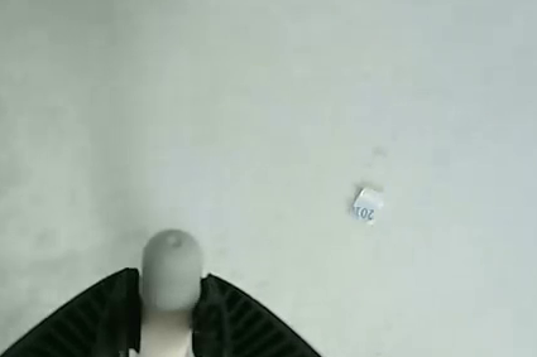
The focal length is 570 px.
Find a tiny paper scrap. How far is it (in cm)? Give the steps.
Location: (368, 206)
Edges: (360, 220), (374, 191)
Apparent span = sqrt((374 - 360)^2 + (220 - 191)^2) = 32 px
Actual span: about 1.4 cm
Depth = focal length * actual span / apparent span = 570 * 1.4 / 32 = 24.9 cm
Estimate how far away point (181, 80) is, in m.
0.219
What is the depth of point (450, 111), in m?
0.245
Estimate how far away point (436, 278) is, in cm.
25.3
